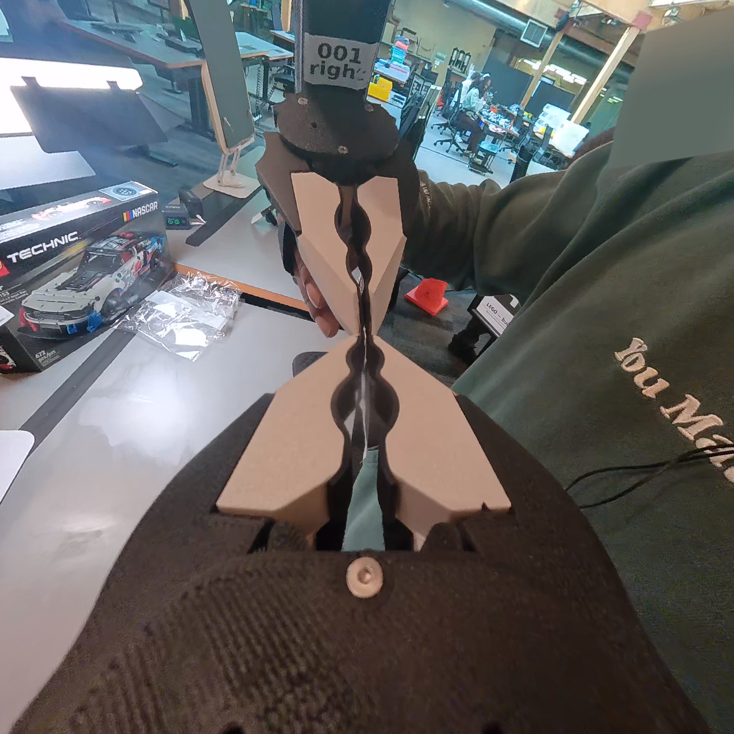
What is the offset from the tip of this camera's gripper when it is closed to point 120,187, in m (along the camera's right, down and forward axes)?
(-0.541, -0.379, 0.524)

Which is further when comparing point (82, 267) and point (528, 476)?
point (82, 267)

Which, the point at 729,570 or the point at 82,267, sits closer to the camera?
the point at 729,570

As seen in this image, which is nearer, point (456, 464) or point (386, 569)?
point (386, 569)

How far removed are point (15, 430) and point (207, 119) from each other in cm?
433.8

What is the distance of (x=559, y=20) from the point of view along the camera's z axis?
461.1 cm

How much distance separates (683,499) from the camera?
14.7 cm

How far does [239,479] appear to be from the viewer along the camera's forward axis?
70 millimetres

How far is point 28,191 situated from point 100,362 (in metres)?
0.34

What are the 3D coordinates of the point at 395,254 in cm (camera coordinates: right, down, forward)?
(1.5, -6.1, 16.6)

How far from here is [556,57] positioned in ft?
15.99

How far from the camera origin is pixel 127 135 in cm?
46.1

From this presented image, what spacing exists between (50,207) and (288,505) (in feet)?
2.74

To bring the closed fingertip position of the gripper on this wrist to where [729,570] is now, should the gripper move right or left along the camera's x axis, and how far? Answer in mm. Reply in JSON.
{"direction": "right", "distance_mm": 152}

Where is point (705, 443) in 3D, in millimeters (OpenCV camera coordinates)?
(163, 37, 148)

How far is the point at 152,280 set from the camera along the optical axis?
0.80m

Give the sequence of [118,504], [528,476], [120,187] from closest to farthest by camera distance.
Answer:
1. [528,476]
2. [118,504]
3. [120,187]

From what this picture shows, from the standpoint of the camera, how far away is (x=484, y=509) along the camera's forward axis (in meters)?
0.07

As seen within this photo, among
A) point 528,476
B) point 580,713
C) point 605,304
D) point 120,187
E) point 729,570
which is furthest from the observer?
point 120,187

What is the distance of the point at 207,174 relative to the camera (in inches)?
114.46

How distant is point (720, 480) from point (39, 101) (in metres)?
0.73

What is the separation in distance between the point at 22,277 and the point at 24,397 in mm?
232

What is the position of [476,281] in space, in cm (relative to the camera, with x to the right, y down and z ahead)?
(14.8, -11.5, 41.3)

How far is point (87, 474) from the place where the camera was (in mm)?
542

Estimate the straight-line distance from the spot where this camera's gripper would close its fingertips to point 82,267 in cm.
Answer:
76.1

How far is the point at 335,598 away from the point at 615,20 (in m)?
7.68

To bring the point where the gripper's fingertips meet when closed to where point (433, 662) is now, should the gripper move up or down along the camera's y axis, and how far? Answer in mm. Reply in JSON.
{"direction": "down", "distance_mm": 54}
